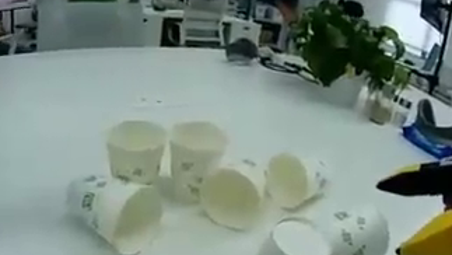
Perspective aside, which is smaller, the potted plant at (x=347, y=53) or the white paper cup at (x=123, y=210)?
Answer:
The white paper cup
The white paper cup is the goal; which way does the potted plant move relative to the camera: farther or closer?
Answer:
Closer
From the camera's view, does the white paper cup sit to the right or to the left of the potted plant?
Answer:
Left
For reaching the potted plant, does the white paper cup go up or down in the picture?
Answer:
Up
